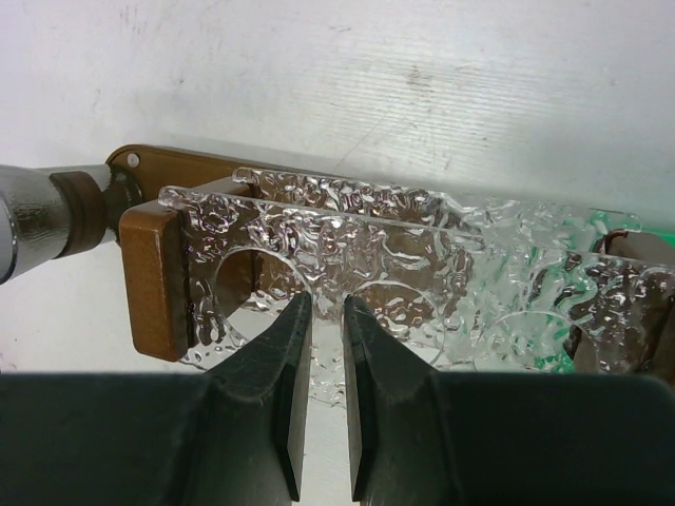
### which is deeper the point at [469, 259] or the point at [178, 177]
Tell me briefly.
Looks like the point at [178, 177].

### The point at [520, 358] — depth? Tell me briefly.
143 mm from the camera.

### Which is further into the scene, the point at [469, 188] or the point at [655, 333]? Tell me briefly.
The point at [469, 188] sits farther back.

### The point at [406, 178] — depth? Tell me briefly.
Maybe 281 mm.

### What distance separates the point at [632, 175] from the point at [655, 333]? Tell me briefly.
Looks like 139 mm.

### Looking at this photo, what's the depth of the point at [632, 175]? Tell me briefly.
It's about 231 mm away.

